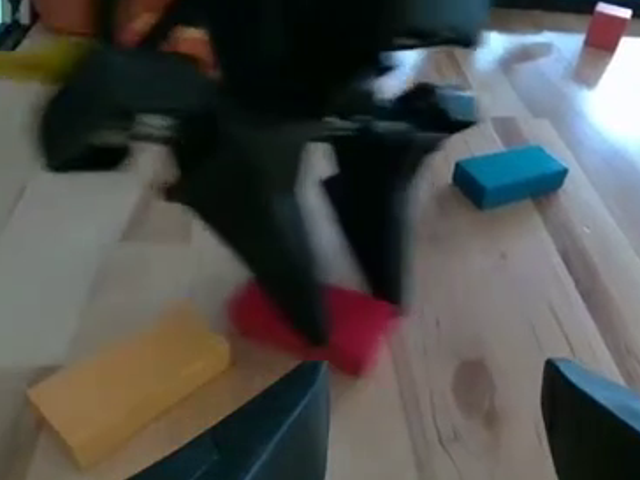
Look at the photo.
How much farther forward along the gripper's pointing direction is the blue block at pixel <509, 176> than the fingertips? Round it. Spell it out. Twenty-two centimetres
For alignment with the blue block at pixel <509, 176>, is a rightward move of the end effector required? Yep
